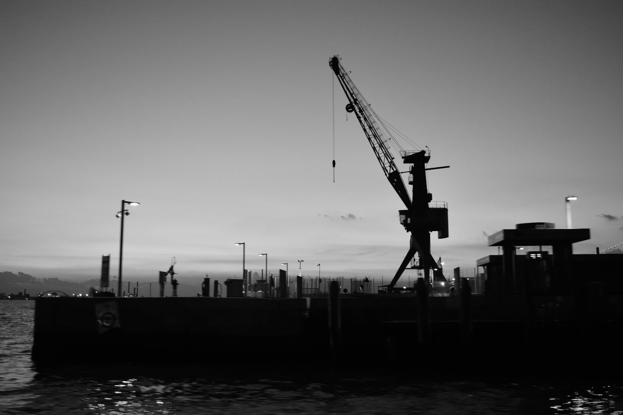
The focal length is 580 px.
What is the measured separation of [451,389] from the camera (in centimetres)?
1938

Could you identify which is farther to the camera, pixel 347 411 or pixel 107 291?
pixel 107 291

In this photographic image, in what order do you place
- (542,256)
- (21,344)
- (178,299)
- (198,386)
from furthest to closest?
(21,344) → (542,256) → (178,299) → (198,386)

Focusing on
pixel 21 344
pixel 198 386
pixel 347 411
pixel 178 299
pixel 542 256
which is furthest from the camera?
pixel 21 344

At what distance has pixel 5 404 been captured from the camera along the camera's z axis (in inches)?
707

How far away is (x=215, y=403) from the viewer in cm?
1758

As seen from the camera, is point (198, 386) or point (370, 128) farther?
point (370, 128)

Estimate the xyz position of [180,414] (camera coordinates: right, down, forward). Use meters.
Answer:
(-3.67, 5.82, 16.33)

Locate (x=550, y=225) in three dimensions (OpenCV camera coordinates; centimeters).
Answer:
(1309, 96, 3184)

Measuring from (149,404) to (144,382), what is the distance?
3665 mm

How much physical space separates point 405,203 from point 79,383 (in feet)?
179

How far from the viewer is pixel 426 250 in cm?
6606

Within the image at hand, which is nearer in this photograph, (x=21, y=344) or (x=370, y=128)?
(x=21, y=344)

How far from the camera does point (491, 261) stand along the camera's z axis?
36.9 metres

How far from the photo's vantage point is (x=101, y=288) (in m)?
33.0

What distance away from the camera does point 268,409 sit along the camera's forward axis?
16844mm

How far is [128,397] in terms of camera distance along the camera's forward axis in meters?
18.6

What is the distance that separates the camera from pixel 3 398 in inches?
742

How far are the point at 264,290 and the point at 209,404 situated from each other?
40.4 metres

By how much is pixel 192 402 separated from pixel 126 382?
443 centimetres

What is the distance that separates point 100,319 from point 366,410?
13.8m

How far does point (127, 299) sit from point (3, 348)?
14.0 meters

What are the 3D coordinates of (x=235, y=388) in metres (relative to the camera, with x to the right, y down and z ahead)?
(-2.56, 6.11, 19.59)
